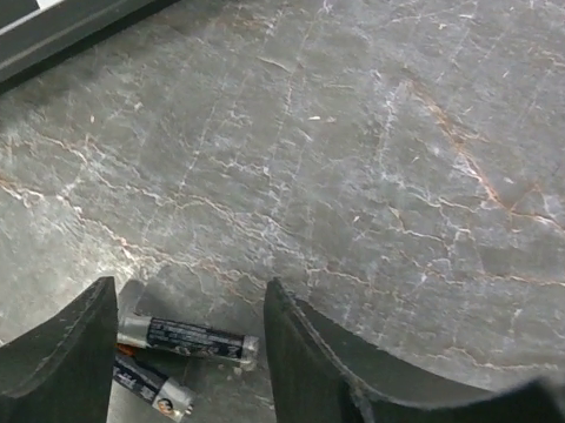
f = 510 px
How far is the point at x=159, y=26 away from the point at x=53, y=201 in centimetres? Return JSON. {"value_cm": 6.8}
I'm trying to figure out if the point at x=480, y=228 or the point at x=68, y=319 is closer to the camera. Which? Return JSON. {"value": "point at x=68, y=319"}
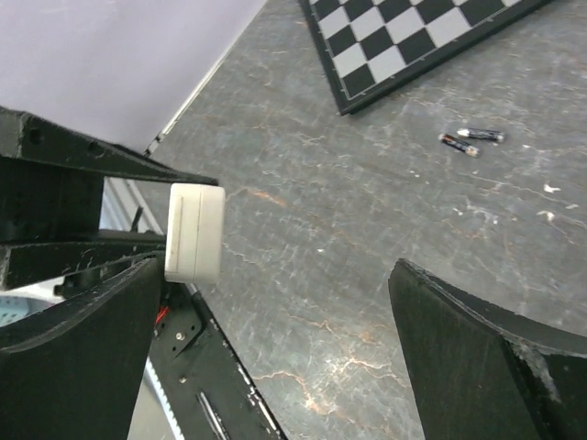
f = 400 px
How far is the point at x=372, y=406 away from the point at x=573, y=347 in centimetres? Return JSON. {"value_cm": 34.6}
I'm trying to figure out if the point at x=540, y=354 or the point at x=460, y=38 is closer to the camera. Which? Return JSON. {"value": "point at x=540, y=354"}
